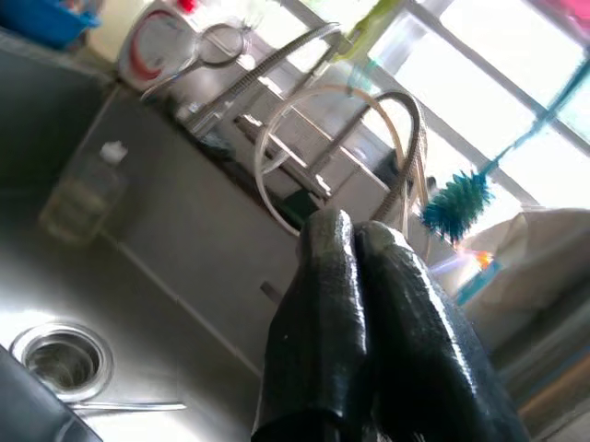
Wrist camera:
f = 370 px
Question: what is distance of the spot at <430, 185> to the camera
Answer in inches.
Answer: 23.3

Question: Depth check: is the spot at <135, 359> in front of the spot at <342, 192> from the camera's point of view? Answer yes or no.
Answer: Yes

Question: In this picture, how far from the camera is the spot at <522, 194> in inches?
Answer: 22.2

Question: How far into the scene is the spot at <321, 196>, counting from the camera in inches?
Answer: 21.6

